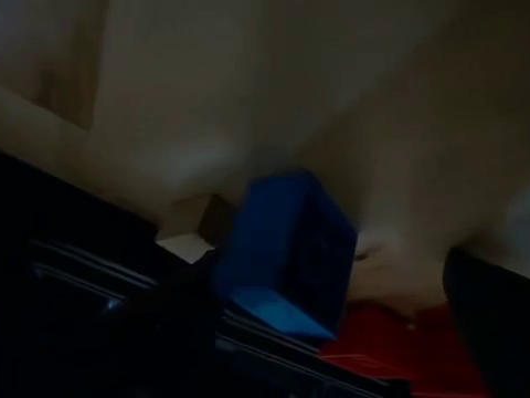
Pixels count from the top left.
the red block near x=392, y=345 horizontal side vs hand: Right.
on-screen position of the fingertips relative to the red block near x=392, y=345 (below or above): Above.
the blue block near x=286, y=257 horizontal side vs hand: Left.
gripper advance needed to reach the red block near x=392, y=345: 1.2 centimetres.
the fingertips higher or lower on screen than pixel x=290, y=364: Higher.
